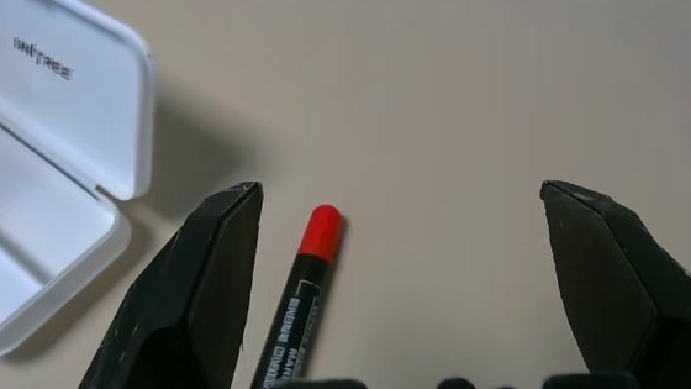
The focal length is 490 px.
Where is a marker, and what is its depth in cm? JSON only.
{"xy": [290, 332], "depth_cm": 21.6}
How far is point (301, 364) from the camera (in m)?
0.218
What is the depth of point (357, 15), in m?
0.365
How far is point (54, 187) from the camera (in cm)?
26.8
